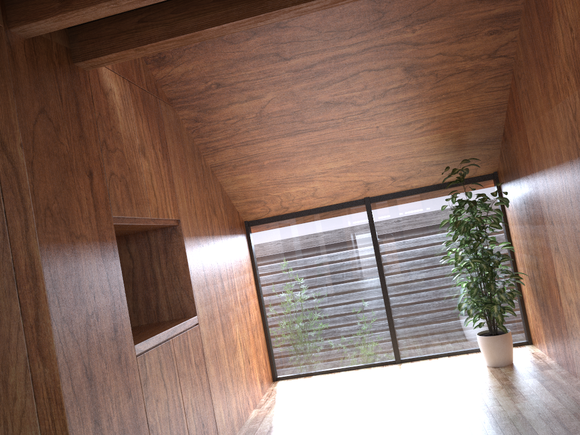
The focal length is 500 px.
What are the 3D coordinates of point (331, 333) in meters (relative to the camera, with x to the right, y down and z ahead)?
(0.31, 1.07, 4.75)

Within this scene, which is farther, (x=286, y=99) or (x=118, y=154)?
(x=286, y=99)

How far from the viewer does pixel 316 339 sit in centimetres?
477

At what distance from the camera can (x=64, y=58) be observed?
233 centimetres

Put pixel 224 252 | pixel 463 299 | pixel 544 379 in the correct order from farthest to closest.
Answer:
1. pixel 463 299
2. pixel 224 252
3. pixel 544 379

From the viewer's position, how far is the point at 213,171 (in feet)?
13.8

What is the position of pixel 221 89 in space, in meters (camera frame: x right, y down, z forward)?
(-0.53, -0.90, 3.48)

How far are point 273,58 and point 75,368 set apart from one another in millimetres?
2220

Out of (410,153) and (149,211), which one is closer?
(149,211)

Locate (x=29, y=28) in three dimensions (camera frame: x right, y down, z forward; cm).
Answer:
(-107, -76, 199)

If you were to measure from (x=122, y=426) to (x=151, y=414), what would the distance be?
0.27 meters

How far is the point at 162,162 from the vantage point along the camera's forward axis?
3211mm

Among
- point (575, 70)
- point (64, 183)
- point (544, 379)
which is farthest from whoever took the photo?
point (544, 379)

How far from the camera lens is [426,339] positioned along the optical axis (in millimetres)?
4611

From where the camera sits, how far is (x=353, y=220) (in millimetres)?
4733

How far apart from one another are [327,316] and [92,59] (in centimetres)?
317

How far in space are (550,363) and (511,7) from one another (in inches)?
102

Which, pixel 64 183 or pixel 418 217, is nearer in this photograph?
pixel 64 183

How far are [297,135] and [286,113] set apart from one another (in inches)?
9.9

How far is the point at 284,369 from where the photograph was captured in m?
4.82

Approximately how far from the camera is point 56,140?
84.4 inches

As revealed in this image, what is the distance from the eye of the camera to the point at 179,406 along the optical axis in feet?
9.17

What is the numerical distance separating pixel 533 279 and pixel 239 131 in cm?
260
